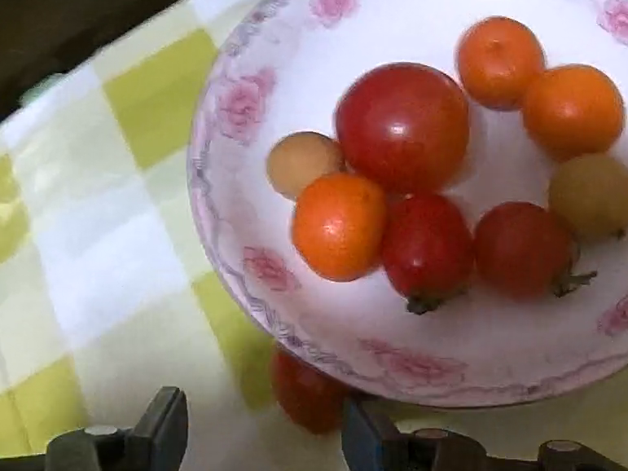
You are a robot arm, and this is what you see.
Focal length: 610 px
Which way would a fan aimed from the small red tomato near (305, 390) at the big red tomato near (402, 128) push the air, left or right as seen by the camera? -> Right
Cutting a strip off one side of this photo to lose the small red tomato near (305, 390) but keep the big red tomato near (402, 128), which side should I cut, left or right? -> Left
Using screen coordinates where y increases downward, is the dy needed to move a cursor from the small red tomato near (305, 390) to the big red tomato near (402, 128) negative or positive? -> Negative
